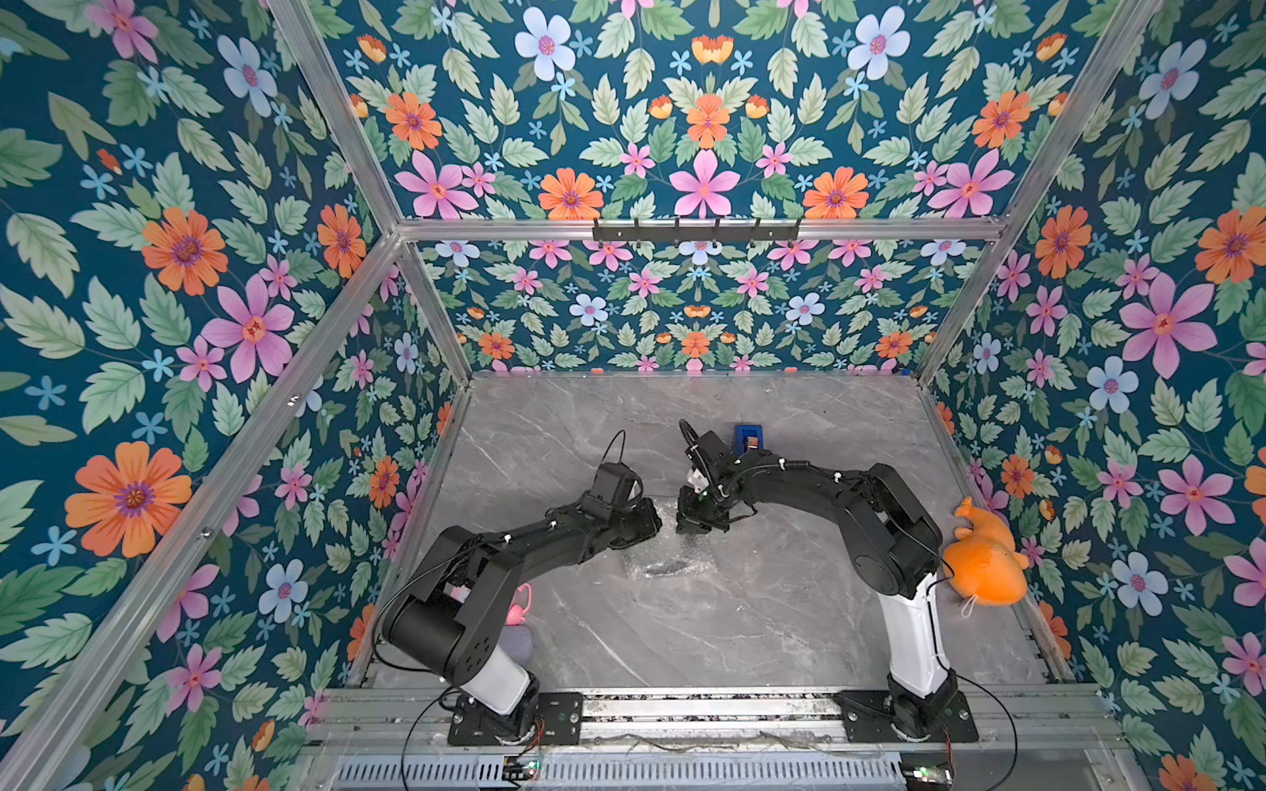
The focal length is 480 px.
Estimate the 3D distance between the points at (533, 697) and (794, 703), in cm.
40.3
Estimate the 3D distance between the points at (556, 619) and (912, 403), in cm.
94.2
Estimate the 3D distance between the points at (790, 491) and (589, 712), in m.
0.481
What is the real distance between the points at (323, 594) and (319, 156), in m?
0.705
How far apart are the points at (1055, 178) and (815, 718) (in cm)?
101.3
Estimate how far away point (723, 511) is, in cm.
84.2
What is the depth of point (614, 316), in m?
1.129
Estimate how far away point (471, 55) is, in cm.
73.6
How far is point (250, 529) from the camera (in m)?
0.652
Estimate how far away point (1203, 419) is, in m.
0.623
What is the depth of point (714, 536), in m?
0.950
